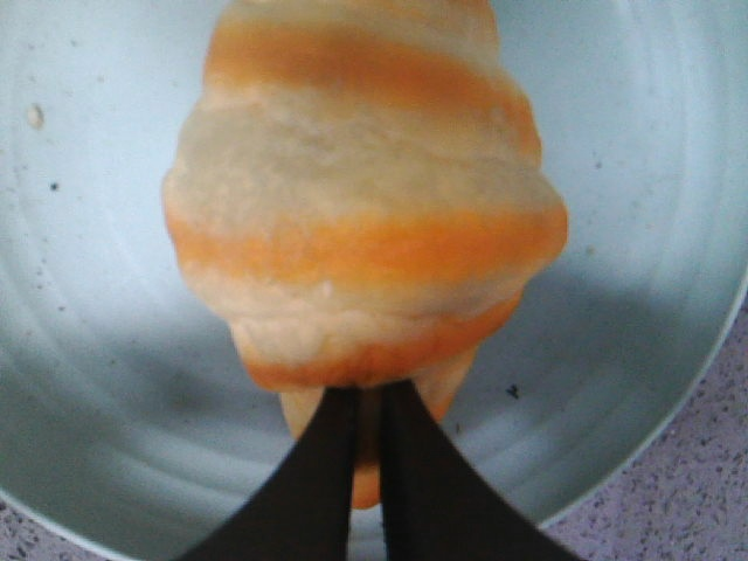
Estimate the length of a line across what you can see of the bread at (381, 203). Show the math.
Actual span ≈ 8.6 cm
Endpoints: (169, 228), (550, 184)
Apparent span = sqrt((550 - 169)^2 + (228 - 184)^2) = 384 px
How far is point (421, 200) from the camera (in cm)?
11.2
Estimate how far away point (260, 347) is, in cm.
12.0
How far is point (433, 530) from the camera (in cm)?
6.5
